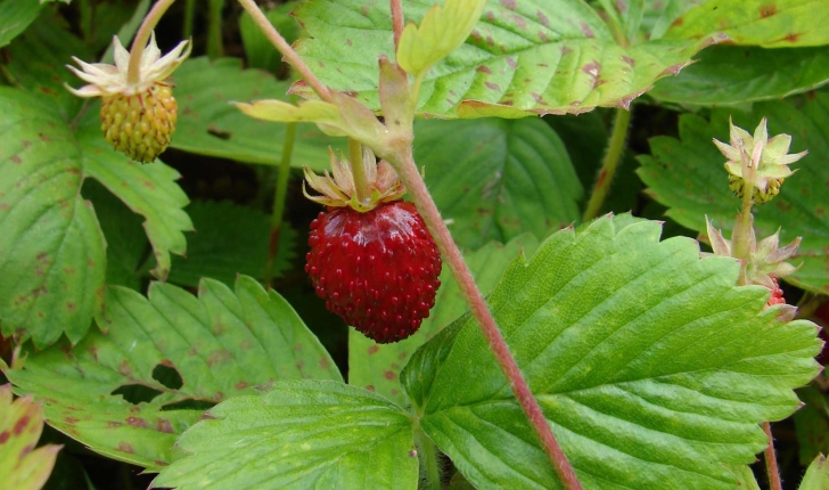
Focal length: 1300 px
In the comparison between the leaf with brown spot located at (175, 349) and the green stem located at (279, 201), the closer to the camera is the leaf with brown spot.
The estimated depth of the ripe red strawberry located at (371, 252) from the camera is 12 cm.
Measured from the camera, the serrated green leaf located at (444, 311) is 15 cm away.
